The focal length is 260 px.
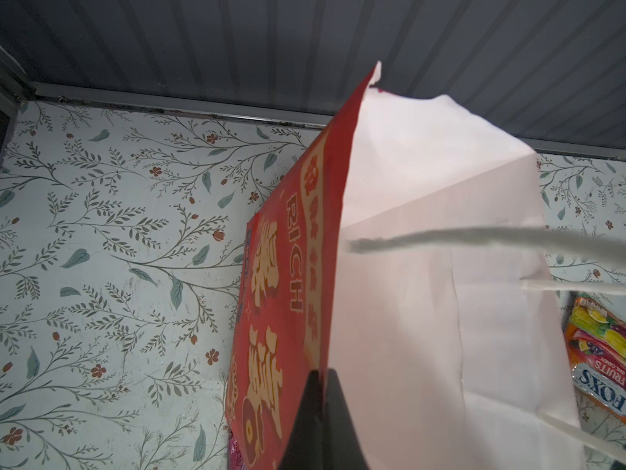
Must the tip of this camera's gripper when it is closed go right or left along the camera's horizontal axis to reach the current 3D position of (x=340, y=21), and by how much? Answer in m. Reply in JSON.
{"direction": "right", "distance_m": 0.032}

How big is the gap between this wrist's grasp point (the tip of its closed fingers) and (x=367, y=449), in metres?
0.17

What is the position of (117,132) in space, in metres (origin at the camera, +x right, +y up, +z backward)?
(-0.285, 0.140, -0.392)

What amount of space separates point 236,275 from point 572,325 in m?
0.53

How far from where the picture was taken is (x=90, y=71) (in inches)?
15.48

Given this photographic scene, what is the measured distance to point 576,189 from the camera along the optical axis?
49.9cm

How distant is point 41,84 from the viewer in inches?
15.81

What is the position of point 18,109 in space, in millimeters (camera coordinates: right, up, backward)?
(-412, 165, -380)

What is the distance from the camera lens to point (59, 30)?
1.113 feet

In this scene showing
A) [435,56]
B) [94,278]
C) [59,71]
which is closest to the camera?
[94,278]

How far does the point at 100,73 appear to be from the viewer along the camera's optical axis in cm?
39.5

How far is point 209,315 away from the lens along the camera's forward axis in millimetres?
351

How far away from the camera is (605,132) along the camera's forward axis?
0.52 m

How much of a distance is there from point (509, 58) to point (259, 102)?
0.38 metres

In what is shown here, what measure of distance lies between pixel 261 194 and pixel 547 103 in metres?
0.52

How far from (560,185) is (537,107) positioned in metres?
0.15

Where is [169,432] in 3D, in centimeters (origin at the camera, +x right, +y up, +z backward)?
(-16.9, -21.7, -31.5)

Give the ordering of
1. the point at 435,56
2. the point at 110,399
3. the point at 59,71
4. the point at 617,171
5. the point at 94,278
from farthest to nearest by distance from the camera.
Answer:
the point at 617,171, the point at 59,71, the point at 435,56, the point at 94,278, the point at 110,399

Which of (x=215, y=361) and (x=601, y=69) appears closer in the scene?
(x=215, y=361)

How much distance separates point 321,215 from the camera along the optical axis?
0.313 ft

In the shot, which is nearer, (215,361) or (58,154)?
(215,361)

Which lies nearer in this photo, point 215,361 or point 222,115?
point 215,361

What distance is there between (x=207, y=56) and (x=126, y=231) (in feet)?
0.82

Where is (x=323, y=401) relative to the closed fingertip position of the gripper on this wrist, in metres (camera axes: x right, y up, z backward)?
(0.000, 0.004, 0.018)

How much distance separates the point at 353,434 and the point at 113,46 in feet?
1.61

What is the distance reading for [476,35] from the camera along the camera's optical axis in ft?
1.11

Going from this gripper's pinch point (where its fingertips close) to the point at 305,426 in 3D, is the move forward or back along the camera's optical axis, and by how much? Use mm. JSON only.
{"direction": "back", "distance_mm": 26}
